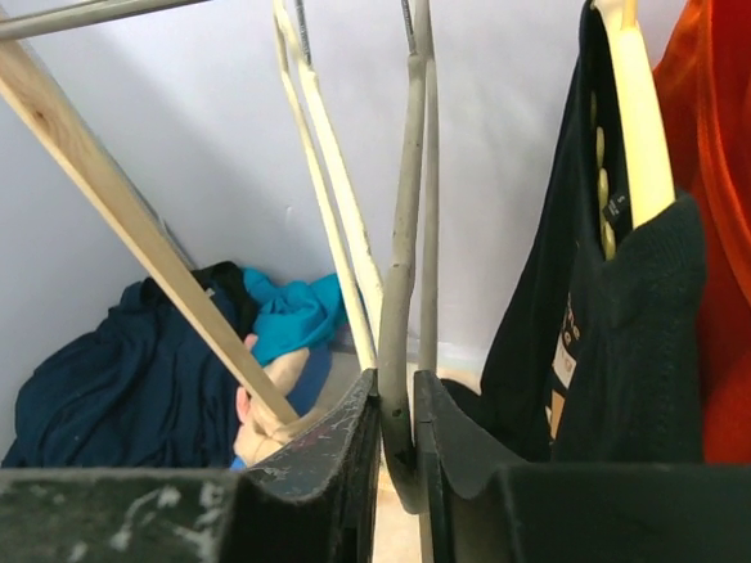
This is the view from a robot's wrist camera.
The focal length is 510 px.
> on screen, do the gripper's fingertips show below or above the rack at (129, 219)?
In the shot, the gripper's fingertips are below the rack at (129, 219).
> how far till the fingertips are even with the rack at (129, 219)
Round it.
It's 21 cm.
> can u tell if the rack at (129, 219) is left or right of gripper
That's left.
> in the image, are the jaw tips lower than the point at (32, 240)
Yes.
